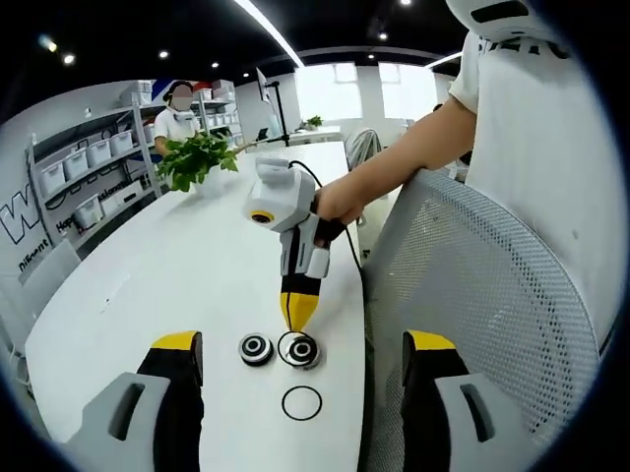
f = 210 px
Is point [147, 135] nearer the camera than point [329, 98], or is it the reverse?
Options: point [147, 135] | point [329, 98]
point [147, 135]
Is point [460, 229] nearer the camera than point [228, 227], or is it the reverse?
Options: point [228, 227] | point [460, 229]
point [460, 229]
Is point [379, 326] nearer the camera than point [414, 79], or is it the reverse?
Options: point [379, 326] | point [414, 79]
point [379, 326]
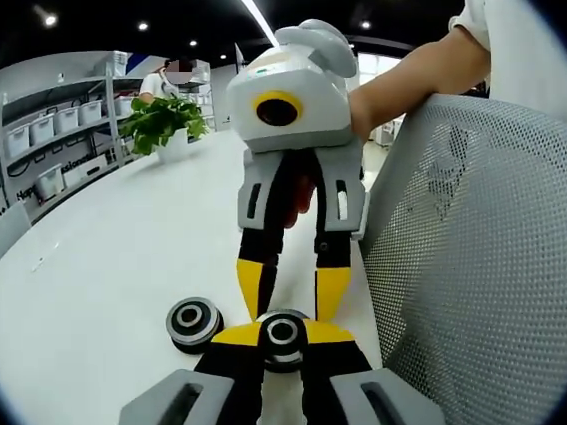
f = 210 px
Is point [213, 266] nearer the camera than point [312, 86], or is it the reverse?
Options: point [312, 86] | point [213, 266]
point [312, 86]
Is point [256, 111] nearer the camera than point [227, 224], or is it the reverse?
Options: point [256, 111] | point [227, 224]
point [256, 111]
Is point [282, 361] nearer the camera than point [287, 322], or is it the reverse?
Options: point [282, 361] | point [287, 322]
point [282, 361]
